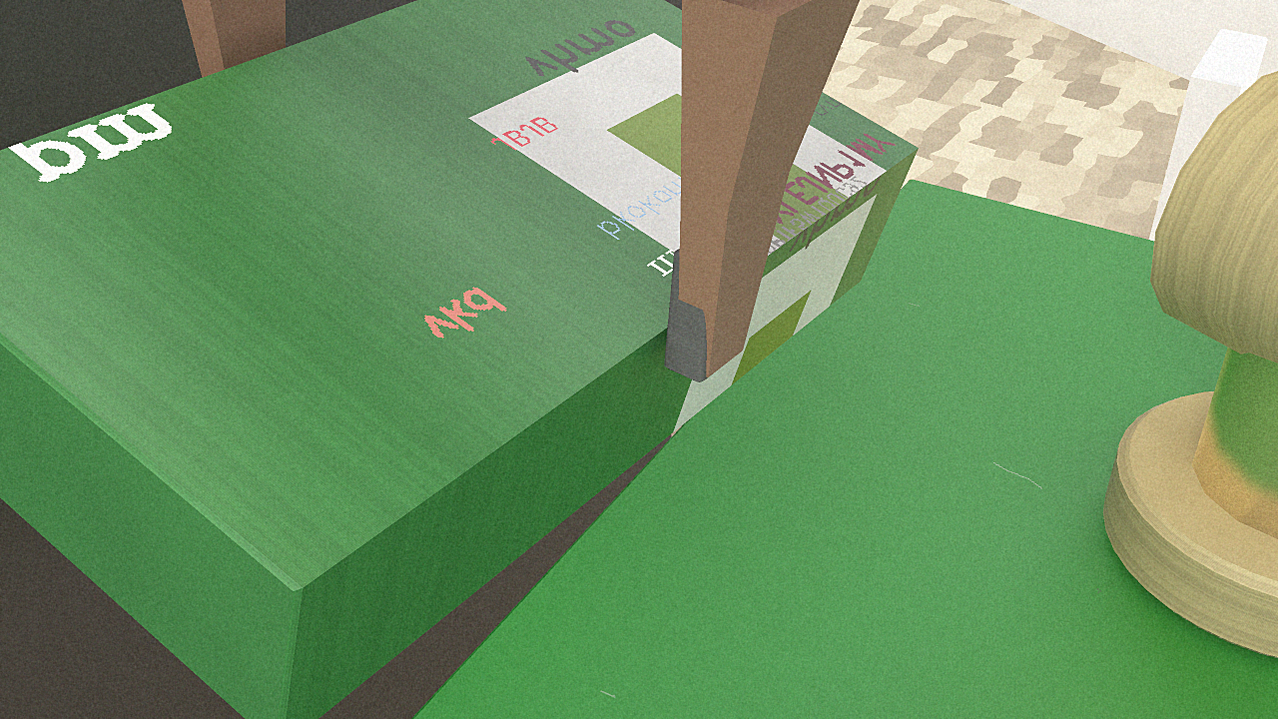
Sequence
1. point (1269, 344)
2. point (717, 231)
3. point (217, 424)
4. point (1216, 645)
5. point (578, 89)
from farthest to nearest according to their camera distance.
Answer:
1. point (1216, 645)
2. point (1269, 344)
3. point (578, 89)
4. point (717, 231)
5. point (217, 424)

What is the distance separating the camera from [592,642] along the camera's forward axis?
529mm

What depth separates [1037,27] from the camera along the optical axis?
3.724 m

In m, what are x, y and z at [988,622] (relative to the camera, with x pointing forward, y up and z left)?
(0.544, -0.100, -0.133)

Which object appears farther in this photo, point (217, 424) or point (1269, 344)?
point (1269, 344)

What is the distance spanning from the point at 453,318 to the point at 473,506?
0.103 ft

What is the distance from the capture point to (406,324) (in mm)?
218

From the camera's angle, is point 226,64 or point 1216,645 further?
point 1216,645

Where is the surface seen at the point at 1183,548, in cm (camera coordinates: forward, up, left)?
(53.4, -7.1, -20.4)

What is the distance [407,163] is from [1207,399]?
462 millimetres

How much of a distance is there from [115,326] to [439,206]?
6.0 cm

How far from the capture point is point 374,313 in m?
0.219

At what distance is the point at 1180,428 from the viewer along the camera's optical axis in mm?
593

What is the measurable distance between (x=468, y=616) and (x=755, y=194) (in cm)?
68.6

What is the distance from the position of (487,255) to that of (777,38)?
68 mm

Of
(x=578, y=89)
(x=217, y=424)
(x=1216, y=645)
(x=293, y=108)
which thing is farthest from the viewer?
(x=1216, y=645)

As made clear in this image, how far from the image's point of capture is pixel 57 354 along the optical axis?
0.646ft

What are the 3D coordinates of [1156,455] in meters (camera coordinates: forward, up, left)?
(0.577, -0.039, -0.209)

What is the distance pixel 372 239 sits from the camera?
0.232m

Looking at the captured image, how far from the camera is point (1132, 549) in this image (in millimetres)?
560

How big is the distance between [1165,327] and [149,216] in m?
0.610

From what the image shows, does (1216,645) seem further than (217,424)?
Yes

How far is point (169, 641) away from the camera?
0.206 meters
